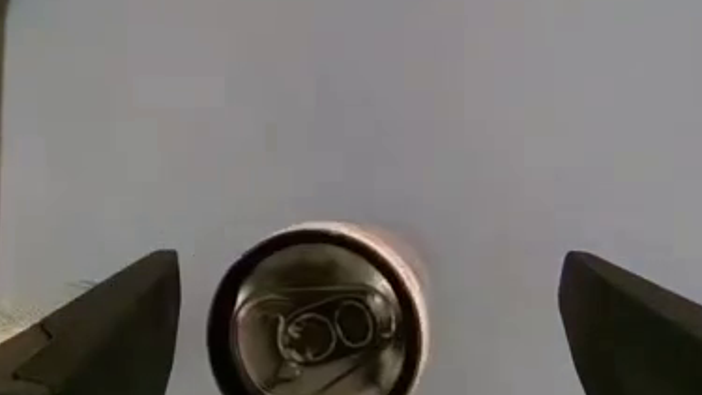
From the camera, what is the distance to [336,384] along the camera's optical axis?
0.155 metres

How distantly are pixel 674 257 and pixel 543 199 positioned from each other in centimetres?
6.0

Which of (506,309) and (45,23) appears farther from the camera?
(45,23)

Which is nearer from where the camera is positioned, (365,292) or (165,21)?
(365,292)

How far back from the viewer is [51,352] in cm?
6.7

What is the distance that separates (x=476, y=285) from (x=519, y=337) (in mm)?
29

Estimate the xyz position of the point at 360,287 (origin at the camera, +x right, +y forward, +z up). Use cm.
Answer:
(0.2, 15.6, -2.3)

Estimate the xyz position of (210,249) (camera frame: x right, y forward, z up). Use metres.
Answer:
(-0.070, 0.302, -0.026)

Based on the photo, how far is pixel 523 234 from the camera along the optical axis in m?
0.283

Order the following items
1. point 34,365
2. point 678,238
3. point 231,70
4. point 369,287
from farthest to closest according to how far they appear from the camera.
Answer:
1. point 231,70
2. point 678,238
3. point 369,287
4. point 34,365

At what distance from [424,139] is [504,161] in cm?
3.9

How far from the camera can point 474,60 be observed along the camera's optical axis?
0.956 ft

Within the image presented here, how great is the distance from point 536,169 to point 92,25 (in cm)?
24.3

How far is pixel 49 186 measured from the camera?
31.9cm

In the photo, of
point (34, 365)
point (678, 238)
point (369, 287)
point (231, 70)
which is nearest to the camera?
point (34, 365)

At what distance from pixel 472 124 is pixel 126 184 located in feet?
0.584

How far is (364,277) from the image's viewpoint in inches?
6.13

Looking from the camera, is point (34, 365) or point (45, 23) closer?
point (34, 365)

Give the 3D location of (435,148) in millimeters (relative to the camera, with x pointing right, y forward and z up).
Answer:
(40, 291, 23)

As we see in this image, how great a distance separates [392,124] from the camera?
295 millimetres

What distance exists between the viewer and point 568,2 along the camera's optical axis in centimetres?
28.7

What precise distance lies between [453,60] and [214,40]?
0.123 m

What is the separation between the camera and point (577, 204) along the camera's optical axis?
28.0 cm
